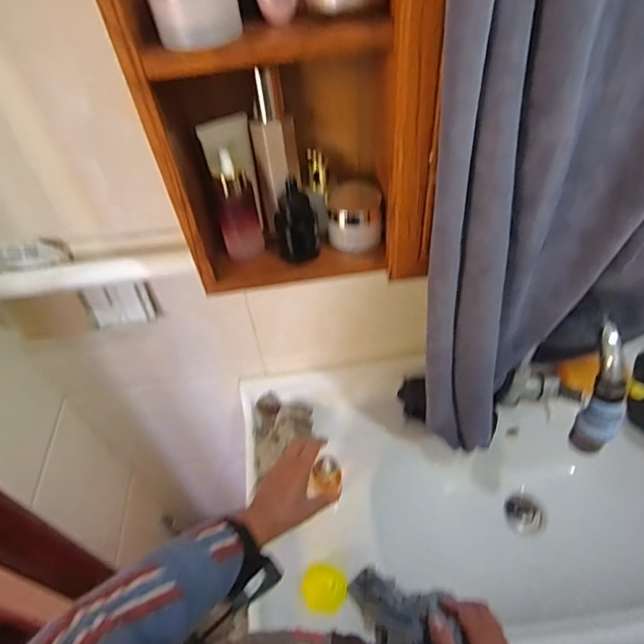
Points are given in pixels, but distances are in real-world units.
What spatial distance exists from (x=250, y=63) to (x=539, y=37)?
0.669 ft

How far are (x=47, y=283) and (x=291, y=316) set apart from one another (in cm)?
35.1

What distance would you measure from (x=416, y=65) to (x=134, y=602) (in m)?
0.50

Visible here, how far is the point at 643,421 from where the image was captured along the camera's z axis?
0.81 m

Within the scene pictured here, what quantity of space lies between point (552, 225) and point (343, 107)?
0.24 meters

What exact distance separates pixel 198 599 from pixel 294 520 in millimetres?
167

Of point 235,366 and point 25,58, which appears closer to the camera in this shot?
point 25,58

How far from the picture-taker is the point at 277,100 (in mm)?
443

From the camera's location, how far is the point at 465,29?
30.1cm

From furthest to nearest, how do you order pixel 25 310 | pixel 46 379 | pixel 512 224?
pixel 46 379
pixel 25 310
pixel 512 224

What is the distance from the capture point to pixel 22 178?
54.0cm

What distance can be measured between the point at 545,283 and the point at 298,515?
16.44 inches

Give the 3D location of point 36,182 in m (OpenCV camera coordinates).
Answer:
(-0.330, -0.161, 0.546)

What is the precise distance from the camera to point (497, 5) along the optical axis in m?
0.29

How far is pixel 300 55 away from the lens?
355 mm

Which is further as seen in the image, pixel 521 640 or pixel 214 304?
pixel 521 640

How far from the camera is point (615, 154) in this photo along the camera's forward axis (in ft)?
1.37

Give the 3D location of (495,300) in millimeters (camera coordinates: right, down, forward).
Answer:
(181, -23, 491)

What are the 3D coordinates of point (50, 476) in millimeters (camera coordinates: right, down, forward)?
(-420, 239, 732)

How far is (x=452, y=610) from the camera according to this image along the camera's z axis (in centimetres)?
58.7

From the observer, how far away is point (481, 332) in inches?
21.03

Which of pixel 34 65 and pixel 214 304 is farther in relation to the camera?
pixel 214 304

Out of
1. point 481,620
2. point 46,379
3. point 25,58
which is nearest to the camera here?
point 25,58
